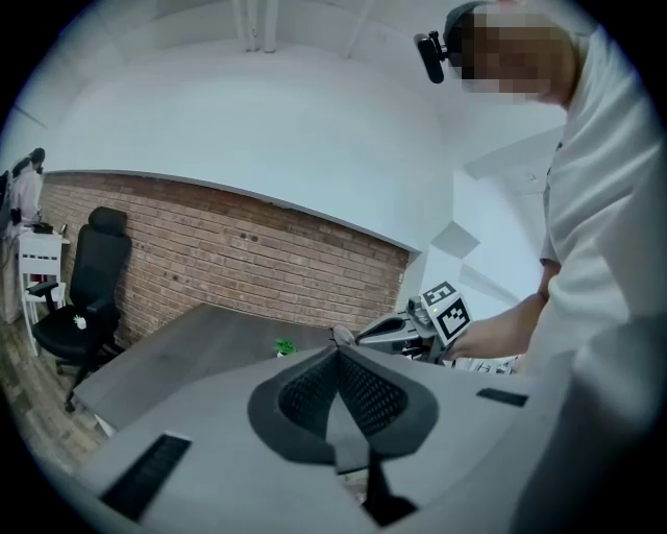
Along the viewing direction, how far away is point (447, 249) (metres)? 1.005 metres
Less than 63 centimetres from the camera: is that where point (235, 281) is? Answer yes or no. no
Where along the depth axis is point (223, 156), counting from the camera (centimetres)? 64.8 centimetres
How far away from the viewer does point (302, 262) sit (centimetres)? 94.0 centimetres
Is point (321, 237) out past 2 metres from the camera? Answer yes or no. no
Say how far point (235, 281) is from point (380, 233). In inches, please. 36.1 inches
